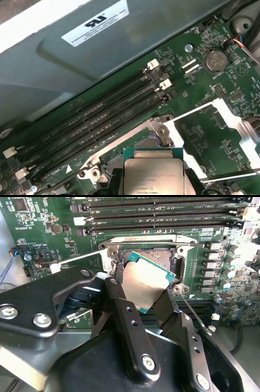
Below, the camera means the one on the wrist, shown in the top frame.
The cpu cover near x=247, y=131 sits 137 mm from the camera.
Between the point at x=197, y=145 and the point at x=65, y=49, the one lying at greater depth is the point at x=197, y=145.
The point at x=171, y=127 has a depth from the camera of 179 mm.
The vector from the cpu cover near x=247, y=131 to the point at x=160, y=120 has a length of 73 mm.
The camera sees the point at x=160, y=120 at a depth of 187 mm.
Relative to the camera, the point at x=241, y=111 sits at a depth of 190 mm.
